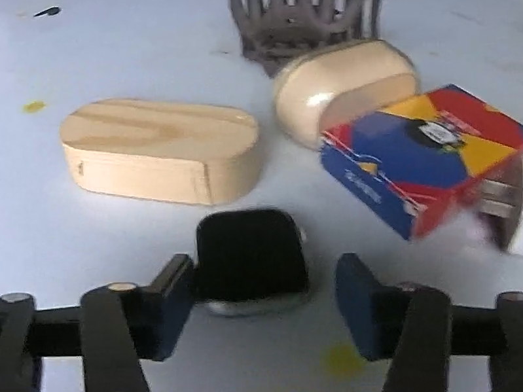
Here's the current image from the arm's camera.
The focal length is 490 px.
What is the length of the wooden oval block @ (134, 148) at its widest or tallest, whichever is longer?

86 mm

